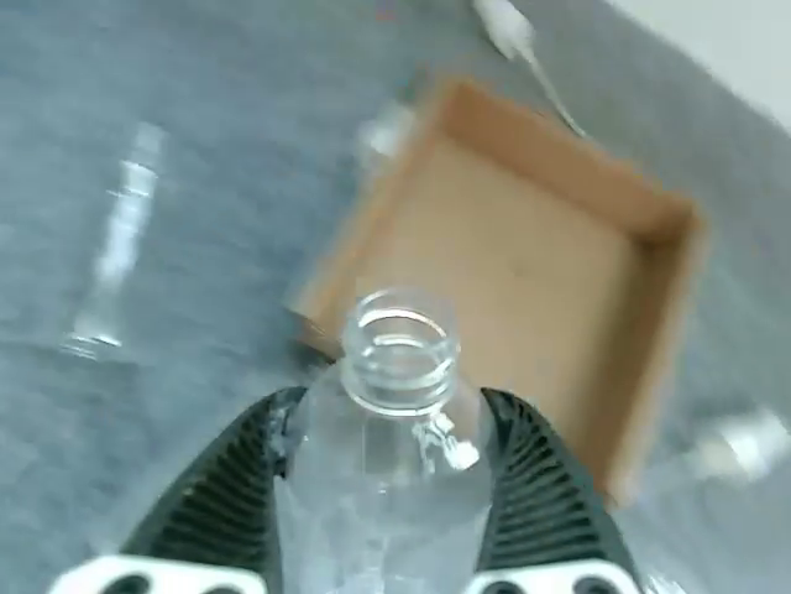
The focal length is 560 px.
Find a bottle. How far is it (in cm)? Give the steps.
Position in the image: (386, 489)
Edges: (297, 441), (496, 441)
Size in the image = 496 − 297 = 199 px
True size ≈ 3.8 cm
Distance from the camera = focal length × true size / size in the image = 560 × 3.8 / 199 = 10.7 cm
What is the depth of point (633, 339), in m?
0.29
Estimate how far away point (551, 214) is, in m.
0.32
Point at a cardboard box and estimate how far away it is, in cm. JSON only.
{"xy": [561, 259], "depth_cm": 30.8}
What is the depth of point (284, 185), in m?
0.30
